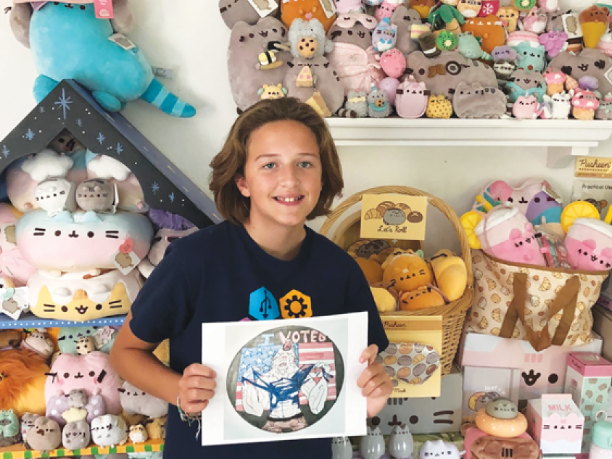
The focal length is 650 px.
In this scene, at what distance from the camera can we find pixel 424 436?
159 centimetres

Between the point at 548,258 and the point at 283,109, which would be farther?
the point at 548,258

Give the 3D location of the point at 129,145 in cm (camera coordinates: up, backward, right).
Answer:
(17, -132, -35)

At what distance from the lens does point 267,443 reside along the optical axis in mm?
1104

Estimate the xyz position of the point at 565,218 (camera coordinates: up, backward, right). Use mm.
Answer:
(29, -1701, 693)

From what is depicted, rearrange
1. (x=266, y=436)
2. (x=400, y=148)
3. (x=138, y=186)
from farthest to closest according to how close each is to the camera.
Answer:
1. (x=400, y=148)
2. (x=138, y=186)
3. (x=266, y=436)

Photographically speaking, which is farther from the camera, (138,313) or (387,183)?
(387,183)

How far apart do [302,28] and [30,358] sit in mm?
1009

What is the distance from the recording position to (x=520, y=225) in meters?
1.56

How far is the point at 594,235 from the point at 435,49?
1.98ft

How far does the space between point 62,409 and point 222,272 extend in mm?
646

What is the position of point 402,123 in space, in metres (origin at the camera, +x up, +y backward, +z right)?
(0.26, -1.56, 0.23)

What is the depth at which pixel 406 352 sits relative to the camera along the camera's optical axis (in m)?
1.40

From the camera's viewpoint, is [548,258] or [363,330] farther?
[548,258]

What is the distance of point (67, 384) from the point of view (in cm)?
149

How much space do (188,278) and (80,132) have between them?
454 mm

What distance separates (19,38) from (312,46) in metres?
0.67

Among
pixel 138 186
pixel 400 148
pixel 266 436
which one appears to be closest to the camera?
pixel 266 436

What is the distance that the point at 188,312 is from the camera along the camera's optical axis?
110cm

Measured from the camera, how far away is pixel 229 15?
1579mm

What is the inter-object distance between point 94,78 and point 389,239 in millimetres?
819

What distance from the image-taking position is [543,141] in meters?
1.65

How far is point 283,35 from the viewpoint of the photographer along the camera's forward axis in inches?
62.4
